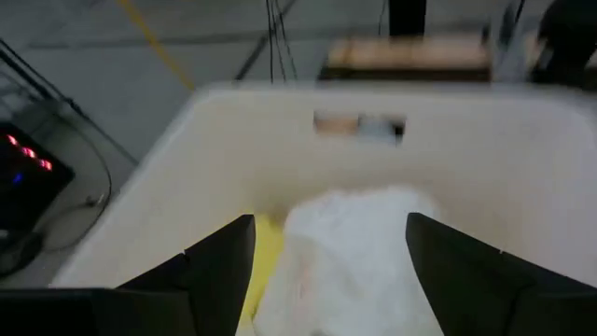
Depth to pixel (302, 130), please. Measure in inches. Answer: Pixel (302, 130) sits about 11.2 inches away.
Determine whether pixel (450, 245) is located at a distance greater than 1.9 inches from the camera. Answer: yes
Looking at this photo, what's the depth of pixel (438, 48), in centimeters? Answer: Estimated at 59.1 centimeters.
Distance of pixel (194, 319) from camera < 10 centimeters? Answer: yes
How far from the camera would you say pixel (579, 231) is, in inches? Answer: Approximately 6.5 inches.
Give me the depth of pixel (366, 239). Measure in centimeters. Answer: The depth is 22.5 centimeters.
